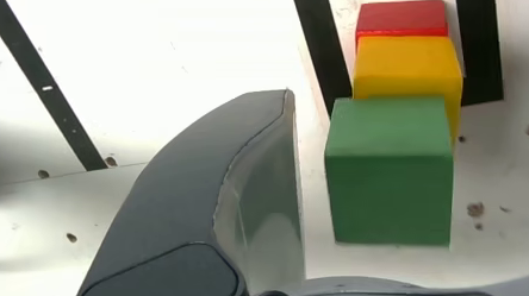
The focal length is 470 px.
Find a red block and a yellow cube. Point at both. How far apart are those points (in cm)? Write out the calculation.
Red block: pixel (419, 17), depth ≈ 21.4 cm
Yellow cube: pixel (396, 65), depth ≈ 18.1 cm
Difference across the image ≈ 3.4 cm
Depth difference = 21.4 - 18.1 = 3.3 cm
Total distance = √(difference across the image² + depth difference²) = √(3.4² + 3.3²) = 4.7 cm
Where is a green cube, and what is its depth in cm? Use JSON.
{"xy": [389, 157], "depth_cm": 14.7}
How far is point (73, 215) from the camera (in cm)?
37.4
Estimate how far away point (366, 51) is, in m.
0.19
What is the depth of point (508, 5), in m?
0.23
